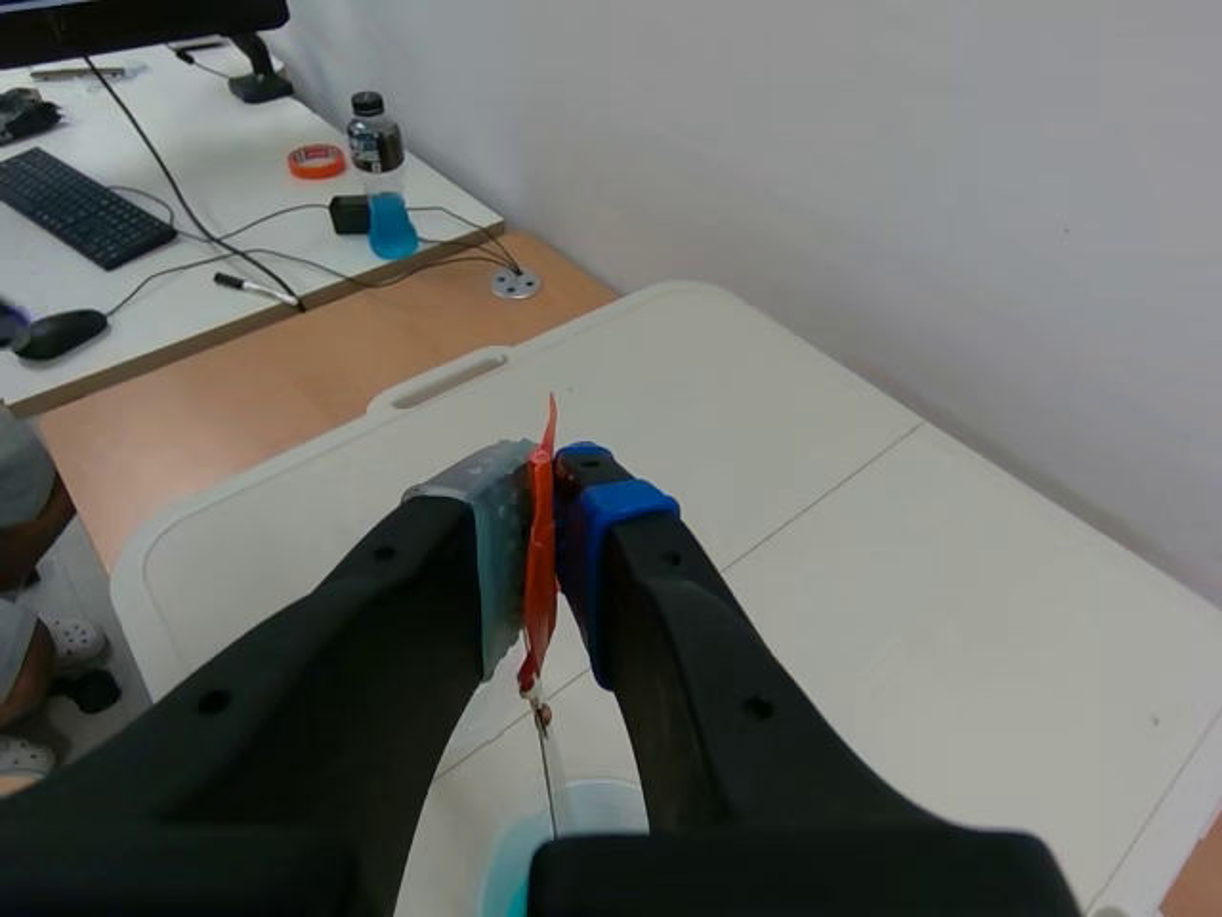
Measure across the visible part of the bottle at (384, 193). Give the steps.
Real span ≈ 22.8 cm
Edge pixels: (367, 93), (395, 258)
Span in pixels = sqrt((395 - 367)^2 + (258 - 93)^2) = 167 px
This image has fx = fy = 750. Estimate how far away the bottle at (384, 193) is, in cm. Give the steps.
Distance from the camera = focal length * real span / span in pixels = 750 * 22.8 / 167 = 102.4 cm
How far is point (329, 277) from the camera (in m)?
1.06
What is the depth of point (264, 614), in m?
0.45
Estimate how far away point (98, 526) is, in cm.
76.2
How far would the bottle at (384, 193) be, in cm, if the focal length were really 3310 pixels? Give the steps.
Distance from the camera = focal length * real span / span in pixels = 3310 * 22.8 / 167 = 451.9 cm
